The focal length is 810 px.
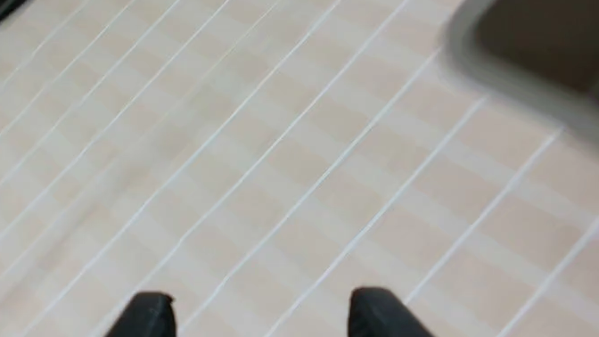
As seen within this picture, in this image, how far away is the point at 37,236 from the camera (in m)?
0.58

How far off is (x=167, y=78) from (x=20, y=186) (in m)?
0.14

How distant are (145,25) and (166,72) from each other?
7.4cm

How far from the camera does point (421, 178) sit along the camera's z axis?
1.539 ft

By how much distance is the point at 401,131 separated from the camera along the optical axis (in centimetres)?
49.4

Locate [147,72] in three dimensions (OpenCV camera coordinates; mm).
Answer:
(-122, -77, 640)

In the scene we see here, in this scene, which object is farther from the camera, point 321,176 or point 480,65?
point 321,176

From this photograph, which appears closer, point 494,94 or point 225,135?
point 494,94

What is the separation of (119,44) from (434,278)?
37.5cm

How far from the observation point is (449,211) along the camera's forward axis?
1.471 ft

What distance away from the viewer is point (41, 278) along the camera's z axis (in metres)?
0.55

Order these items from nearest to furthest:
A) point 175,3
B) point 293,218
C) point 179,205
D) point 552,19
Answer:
point 552,19 < point 293,218 < point 179,205 < point 175,3

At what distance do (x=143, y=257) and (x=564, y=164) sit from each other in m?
0.26

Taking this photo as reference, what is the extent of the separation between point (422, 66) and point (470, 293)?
16.1 centimetres

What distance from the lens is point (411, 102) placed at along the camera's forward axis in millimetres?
504

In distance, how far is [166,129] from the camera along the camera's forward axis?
0.59 metres

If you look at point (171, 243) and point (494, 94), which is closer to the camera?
point (494, 94)

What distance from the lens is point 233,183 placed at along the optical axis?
53.1 cm

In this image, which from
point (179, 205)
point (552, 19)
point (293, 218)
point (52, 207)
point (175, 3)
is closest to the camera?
point (552, 19)

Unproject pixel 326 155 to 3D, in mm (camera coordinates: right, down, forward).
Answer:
(17, -8, 510)

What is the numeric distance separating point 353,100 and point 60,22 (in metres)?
0.35

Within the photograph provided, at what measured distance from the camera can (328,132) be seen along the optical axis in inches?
20.48

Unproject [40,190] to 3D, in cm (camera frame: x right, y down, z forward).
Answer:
(-19.9, 1.7, 60.8)
